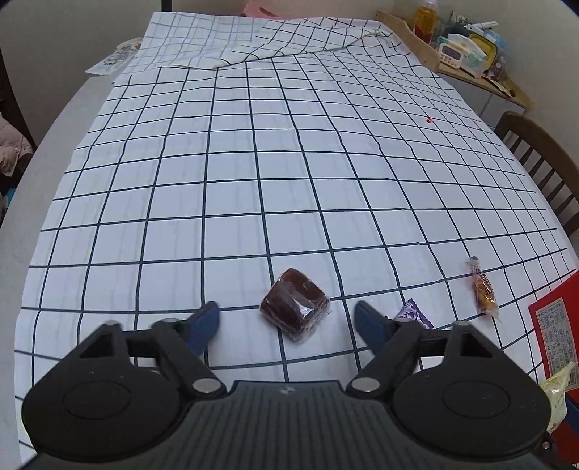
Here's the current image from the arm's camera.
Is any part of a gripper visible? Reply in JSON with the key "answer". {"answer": "yes"}
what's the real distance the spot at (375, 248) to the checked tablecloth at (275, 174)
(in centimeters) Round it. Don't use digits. Eleven centimetres
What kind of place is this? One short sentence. It is a room with a long table and a wooden chair beside it.
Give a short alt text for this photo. Gripper over small wrapped items on a table
